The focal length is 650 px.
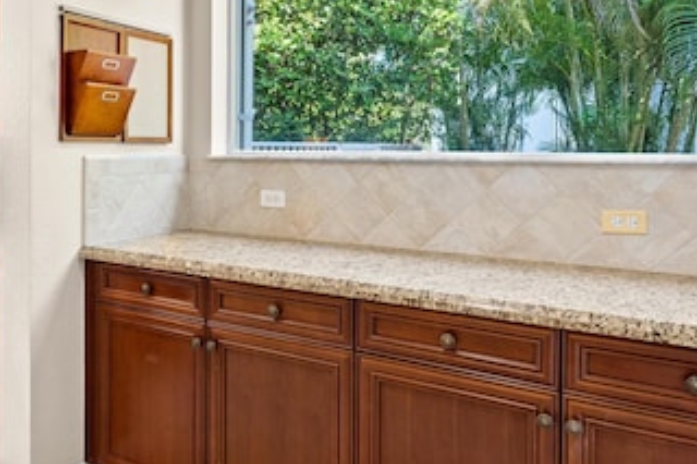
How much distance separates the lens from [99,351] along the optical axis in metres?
2.42

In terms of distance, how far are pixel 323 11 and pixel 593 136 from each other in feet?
3.93

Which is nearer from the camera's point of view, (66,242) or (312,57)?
(66,242)

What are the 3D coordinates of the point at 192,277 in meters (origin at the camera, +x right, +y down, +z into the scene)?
(-0.54, 0.16, 2.21)

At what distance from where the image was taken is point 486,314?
181 centimetres

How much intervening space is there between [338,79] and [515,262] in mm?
1052

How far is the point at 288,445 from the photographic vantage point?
7.00 feet

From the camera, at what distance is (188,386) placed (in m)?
2.27

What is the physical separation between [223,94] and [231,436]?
1.48 m

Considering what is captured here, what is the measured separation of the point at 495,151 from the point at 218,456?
58.1 inches

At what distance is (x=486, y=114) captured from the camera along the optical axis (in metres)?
2.56

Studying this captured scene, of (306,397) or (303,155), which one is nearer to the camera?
(306,397)

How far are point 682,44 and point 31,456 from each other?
2618mm

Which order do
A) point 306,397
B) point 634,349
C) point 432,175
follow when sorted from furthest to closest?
point 432,175
point 306,397
point 634,349

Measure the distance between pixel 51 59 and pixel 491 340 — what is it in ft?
5.54

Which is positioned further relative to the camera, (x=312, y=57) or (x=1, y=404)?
(x=312, y=57)

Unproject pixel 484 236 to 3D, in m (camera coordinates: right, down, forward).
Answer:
(0.46, 0.00, 2.43)

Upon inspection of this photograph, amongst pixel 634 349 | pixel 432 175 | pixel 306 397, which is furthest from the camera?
pixel 432 175

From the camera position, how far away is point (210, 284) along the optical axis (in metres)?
2.19

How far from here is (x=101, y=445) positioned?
8.10 feet

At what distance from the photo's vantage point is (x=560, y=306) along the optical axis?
1771 mm

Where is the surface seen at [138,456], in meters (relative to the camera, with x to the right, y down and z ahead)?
(-0.79, 0.83, 2.41)

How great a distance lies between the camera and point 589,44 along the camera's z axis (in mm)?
2419
